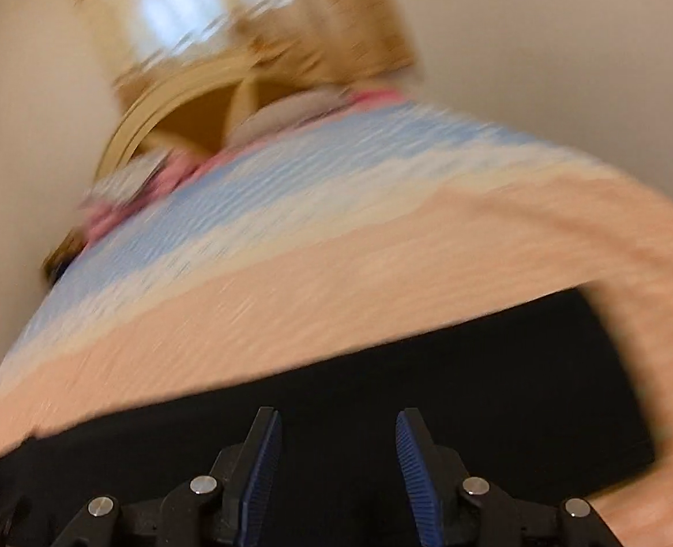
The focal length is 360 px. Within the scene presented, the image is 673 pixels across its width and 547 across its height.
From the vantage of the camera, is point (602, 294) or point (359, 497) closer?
point (359, 497)

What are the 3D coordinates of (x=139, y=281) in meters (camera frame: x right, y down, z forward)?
(-0.359, 0.005, 0.581)

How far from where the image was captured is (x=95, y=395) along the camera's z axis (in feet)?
1.038

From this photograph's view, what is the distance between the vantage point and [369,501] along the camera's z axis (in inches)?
5.50

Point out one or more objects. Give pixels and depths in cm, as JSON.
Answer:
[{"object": "pants", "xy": [506, 389], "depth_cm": 15.8}]

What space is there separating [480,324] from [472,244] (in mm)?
105

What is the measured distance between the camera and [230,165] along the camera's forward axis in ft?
3.829

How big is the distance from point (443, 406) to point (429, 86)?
73.50 inches

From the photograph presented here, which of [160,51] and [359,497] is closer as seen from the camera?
[359,497]

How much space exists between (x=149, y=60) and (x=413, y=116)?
1488mm

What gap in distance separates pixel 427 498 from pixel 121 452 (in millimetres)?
246

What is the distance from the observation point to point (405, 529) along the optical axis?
12.4 centimetres

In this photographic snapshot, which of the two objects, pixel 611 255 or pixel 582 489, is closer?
pixel 582 489

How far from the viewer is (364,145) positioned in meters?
0.727

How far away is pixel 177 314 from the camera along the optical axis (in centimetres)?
39.3

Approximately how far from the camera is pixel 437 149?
54.3 cm

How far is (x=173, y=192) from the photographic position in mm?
1292

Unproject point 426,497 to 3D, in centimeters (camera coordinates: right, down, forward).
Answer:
(2.2, 5.2, 7.0)
